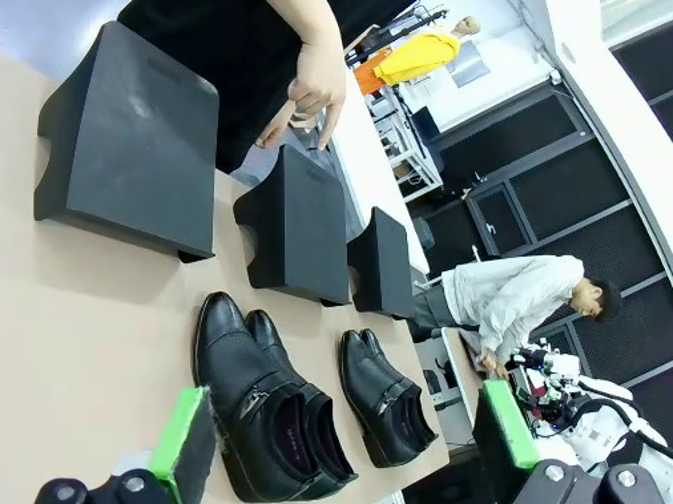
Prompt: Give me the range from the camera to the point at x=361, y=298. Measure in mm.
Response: Around 1073 mm.

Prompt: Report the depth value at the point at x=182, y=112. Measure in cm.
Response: Looks like 57.5 cm.

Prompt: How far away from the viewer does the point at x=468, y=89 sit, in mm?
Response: It's 5213 mm away.

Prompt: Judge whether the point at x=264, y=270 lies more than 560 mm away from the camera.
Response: yes

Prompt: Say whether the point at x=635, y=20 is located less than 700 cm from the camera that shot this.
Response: yes

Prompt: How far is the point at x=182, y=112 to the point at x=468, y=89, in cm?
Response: About 522.8 cm, straight-line.

